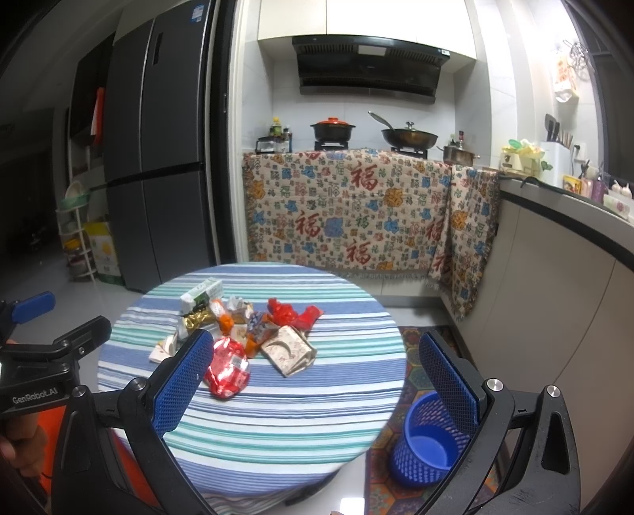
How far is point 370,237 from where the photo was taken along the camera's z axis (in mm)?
1105

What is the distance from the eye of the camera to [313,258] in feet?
3.85

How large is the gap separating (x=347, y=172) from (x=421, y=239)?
47.0 cm

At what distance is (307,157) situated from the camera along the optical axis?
981 mm

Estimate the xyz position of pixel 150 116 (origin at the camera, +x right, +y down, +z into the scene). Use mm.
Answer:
(-863, -759, 891)

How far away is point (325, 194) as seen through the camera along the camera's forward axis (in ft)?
3.41

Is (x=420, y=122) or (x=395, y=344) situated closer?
(x=395, y=344)

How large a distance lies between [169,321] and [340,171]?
0.86 meters

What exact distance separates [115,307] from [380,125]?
2251 mm

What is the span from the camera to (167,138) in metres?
0.94

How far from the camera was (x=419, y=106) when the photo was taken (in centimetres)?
136.0

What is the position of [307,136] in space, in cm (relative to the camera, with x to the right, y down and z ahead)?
(-5.2, -86.7, 153.2)

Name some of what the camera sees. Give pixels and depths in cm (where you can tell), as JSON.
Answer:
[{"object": "counter", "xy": [575, 222]}, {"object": "blue mesh bin", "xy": [430, 446]}, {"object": "red wrapper", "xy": [227, 367], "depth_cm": 32.2}]

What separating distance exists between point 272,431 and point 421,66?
5.852ft

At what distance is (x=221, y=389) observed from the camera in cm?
29.9

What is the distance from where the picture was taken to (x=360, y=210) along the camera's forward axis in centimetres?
105.5

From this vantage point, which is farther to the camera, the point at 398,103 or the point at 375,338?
the point at 398,103

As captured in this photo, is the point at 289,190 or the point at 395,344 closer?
the point at 395,344
